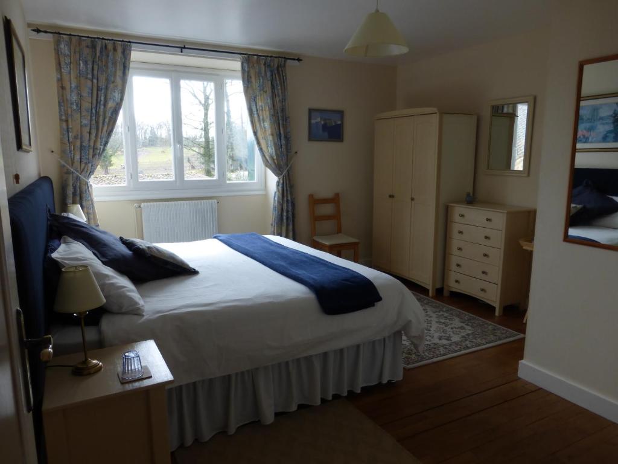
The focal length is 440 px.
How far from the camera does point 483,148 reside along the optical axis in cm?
441

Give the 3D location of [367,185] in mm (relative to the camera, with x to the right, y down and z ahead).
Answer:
(715, -575, 5445)

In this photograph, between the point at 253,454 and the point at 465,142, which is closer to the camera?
the point at 253,454

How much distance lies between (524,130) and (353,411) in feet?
9.92

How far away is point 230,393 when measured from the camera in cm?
222

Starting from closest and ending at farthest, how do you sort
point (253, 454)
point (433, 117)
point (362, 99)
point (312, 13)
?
1. point (253, 454)
2. point (312, 13)
3. point (433, 117)
4. point (362, 99)

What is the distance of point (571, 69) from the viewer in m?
2.41

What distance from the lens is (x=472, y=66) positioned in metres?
4.46

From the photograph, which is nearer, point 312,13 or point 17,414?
point 17,414

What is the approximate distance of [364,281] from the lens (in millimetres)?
2520

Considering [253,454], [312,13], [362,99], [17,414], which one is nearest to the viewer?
[17,414]

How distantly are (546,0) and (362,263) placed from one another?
326 centimetres

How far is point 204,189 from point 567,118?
3.49 m

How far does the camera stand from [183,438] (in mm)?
2164

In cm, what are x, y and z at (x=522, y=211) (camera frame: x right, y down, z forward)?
(185, -18, 385)

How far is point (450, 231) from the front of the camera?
4355 millimetres

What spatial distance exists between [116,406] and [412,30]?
3721 mm

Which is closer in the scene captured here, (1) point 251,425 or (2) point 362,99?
(1) point 251,425

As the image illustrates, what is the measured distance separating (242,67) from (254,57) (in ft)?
0.53

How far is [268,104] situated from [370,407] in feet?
10.6

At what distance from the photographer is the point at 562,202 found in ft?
8.25

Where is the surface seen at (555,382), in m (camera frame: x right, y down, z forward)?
(1.46, 0.89, 2.62)

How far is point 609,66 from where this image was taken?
2248 millimetres
